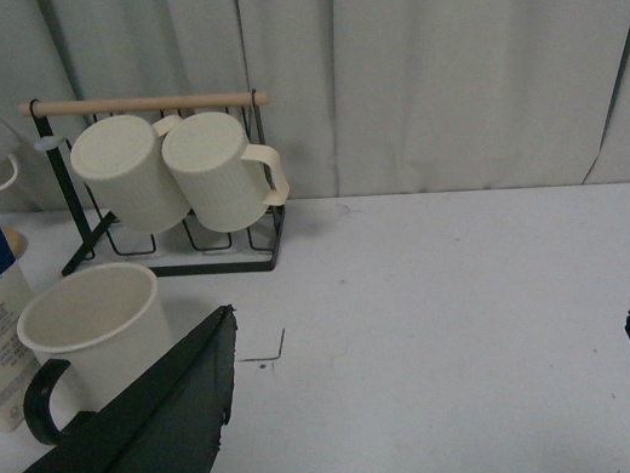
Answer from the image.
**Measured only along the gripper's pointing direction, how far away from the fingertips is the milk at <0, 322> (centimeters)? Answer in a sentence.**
The along-axis distance from the fingertips to the milk at <0, 322> works out to 17.3 centimeters.

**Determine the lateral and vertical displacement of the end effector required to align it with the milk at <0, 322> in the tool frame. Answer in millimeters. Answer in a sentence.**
To line the gripper up with the milk at <0, 322> in its own frame, it should move 273 millimeters left and 175 millimeters down.

